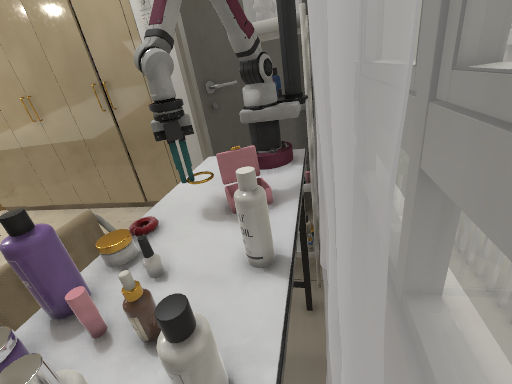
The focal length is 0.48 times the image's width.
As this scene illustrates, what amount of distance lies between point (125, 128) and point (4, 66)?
1.110 m

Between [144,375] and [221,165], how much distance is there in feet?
1.415

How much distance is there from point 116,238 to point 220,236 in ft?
0.632

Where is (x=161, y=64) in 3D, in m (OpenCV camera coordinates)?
(-0.179, -0.242, 0.481)

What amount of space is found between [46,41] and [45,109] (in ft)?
1.852

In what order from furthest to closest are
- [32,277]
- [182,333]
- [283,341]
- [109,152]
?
[109,152] > [32,277] > [283,341] > [182,333]

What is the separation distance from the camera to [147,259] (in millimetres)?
418

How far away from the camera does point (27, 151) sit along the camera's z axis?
2472 millimetres

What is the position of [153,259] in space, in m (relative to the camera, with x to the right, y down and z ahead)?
(-0.170, 0.112, 0.420)

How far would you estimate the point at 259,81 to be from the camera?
2.436ft

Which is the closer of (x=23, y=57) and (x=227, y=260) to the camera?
(x=227, y=260)

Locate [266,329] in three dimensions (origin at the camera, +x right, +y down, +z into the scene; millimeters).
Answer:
(13, 171, 314)

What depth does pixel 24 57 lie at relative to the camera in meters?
2.027

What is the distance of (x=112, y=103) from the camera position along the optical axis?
80.71 inches

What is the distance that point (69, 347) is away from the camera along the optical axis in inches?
13.16

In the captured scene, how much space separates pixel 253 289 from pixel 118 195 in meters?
2.499

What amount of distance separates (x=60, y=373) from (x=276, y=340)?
20.7 cm

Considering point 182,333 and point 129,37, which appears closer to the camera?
point 182,333

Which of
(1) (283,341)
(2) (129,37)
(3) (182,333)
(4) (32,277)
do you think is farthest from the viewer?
(2) (129,37)

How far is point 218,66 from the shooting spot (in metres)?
1.154

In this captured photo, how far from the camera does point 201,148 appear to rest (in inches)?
81.24

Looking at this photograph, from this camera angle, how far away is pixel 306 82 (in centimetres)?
87.5
